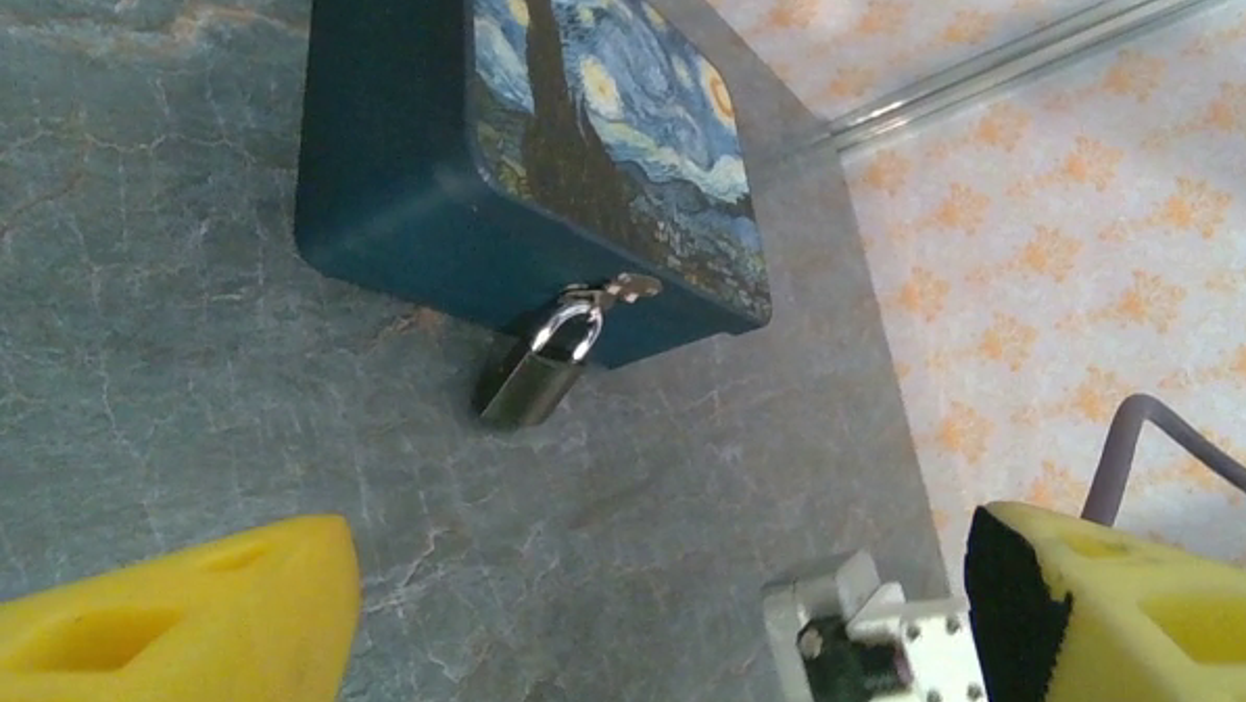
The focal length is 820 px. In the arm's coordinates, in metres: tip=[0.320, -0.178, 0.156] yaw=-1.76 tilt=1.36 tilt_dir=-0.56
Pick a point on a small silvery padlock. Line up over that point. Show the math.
Small silvery padlock: at (539, 364)
Going straight down, the gripper lands at: (24, 695)
Gap right in the picture ~ 0.098 m
Gap up in the picture ~ 0.112 m
Picture right, in the arm's axes = (cos(yaw), sin(yaw)) = (cos(-1.76), sin(-1.76)) = (-0.188, -0.982)
Picture up, in the arm's axes = (-sin(yaw), cos(yaw)) = (0.982, -0.188)
Move = gap right * picture right + gap up * picture up = 0.098 * (-0.188, -0.982) + 0.112 * (0.982, -0.188) = (0.092, -0.117) m
Target = tip + move = (0.320, -0.178) + (0.092, -0.117) = (0.412, -0.295) m
Length of the move = sqrt(0.092**2 + (-0.117)**2) = 0.149 m
Lined up to begin with (within 0.02 m)? 0.149 >= 0.02, so no
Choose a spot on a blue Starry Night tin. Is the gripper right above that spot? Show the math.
Blue Starry Night tin: at (608, 118)
Going straight down, the gripper lands at: (24, 695)
Gap right in the picture ~ 0.063 m
Gap up in the picture ~ 0.172 m
Picture right, in the arm's axes = (cos(yaw), sin(yaw)) = (cos(-1.76), sin(-1.76)) = (-0.188, -0.982)
Picture up, in the arm's axes = (-sin(yaw), cos(yaw)) = (0.982, -0.188)
Move = gap right * picture right + gap up * picture up = 0.063 * (-0.188, -0.982) + 0.172 * (0.982, -0.188) = (0.157, -0.094) m
Target = tip + move = (0.320, -0.178) + (0.157, -0.094) = (0.477, -0.272) m
Length of the move = sqrt(0.157**2 + (-0.094)**2) = 0.183 m
Lined up (within 0.02 m)? 0.183 >= 0.02, so no
